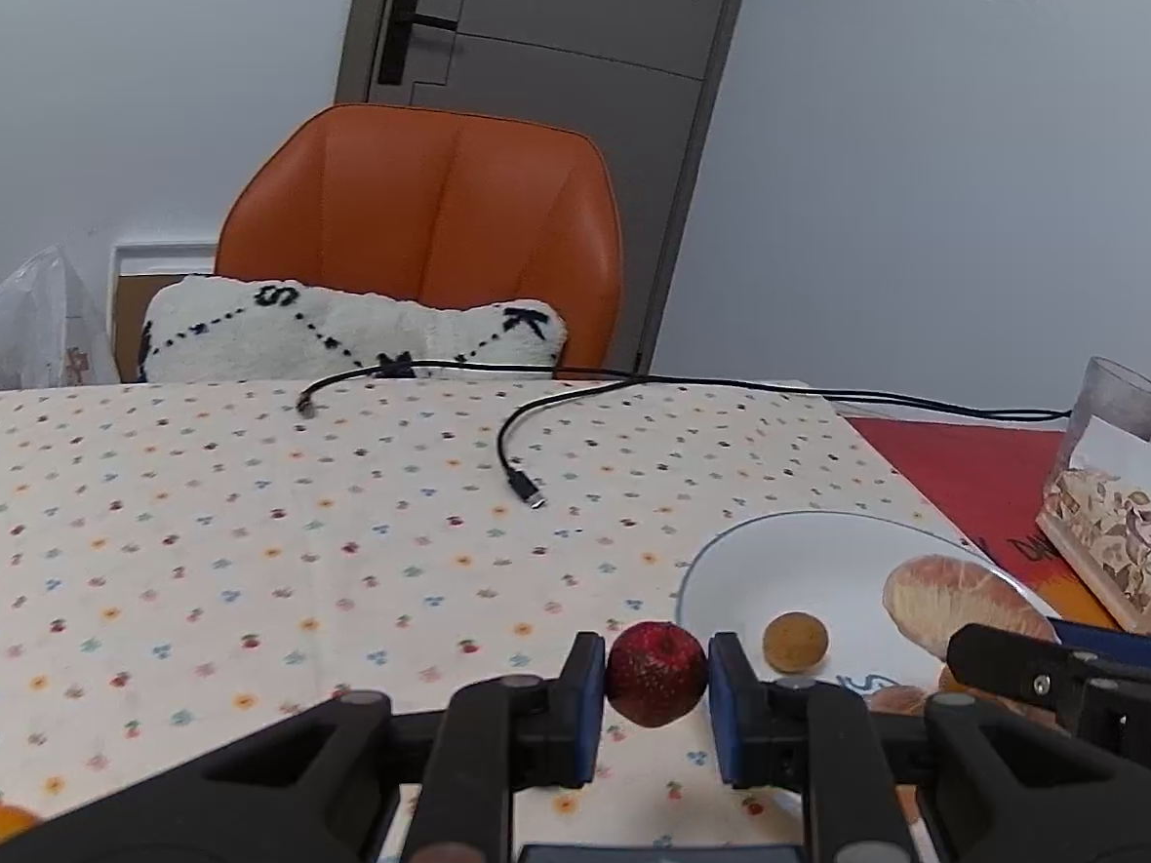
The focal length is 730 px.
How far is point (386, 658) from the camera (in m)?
0.26
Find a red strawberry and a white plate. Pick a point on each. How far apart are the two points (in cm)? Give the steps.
Red strawberry: pixel (656, 673), depth ≈ 14.1 cm
White plate: pixel (825, 554), depth ≈ 34.6 cm
Gap across the image ≈ 8.1 cm
Depth gap = 34.6 - 14.1 = 20.5 cm
Total distance = sqrt(gap across the image^2 + depth gap^2) = sqrt(8.1^2 + 20.5^2) = 22.0 cm
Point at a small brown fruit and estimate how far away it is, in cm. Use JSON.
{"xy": [796, 642], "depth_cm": 28.6}
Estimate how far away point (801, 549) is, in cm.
34.1
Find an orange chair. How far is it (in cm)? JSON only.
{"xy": [425, 237], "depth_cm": 80.0}
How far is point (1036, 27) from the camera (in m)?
0.83
